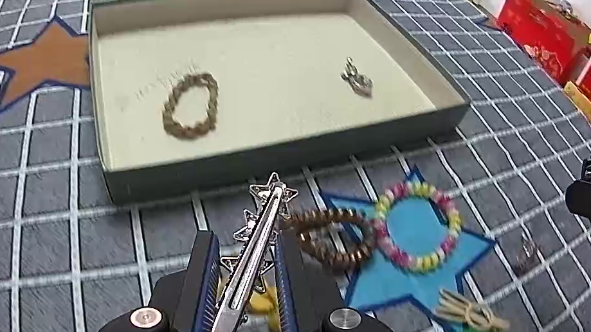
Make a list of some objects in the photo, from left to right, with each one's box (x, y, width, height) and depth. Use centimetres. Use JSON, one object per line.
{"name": "brown beaded bracelet", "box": [162, 73, 57, 66], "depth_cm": 27.5}
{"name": "brown beaded bracelet", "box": [287, 209, 89, 63], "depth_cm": 23.2}
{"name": "small silver charm", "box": [341, 58, 32, 40], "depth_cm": 33.4}
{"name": "colorful beaded bracelet", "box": [372, 180, 89, 94], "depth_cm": 22.0}
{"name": "small silver charm", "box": [512, 227, 32, 50], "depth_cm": 23.2}

